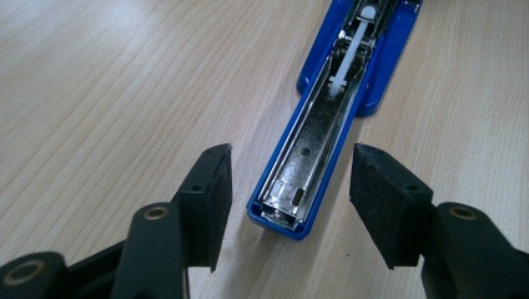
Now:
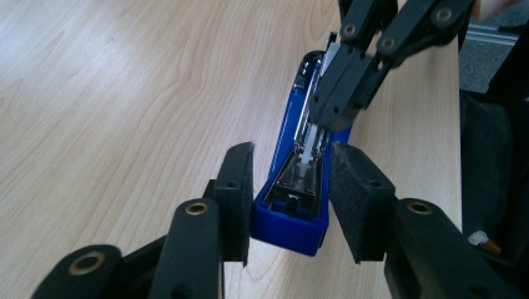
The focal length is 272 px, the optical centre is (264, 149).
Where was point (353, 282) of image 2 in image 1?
hidden
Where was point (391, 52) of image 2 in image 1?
moved
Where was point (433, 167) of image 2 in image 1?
[508, 96]
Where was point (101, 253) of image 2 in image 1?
on the gripper
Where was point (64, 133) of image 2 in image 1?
[61, 18]
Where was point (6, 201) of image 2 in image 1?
out of view
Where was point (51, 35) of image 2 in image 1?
out of view
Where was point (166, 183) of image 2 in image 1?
[173, 79]
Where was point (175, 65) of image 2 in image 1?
out of view
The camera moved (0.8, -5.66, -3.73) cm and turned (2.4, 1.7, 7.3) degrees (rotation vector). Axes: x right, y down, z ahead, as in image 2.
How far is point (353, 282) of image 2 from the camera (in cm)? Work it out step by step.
Match in image 1: hidden, so can't triangulate
Depth by eye ≈ 17.3 cm
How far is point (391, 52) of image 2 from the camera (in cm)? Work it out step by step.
Match in image 1: it moved, so can't triangulate
Depth by eye ≈ 12.0 cm
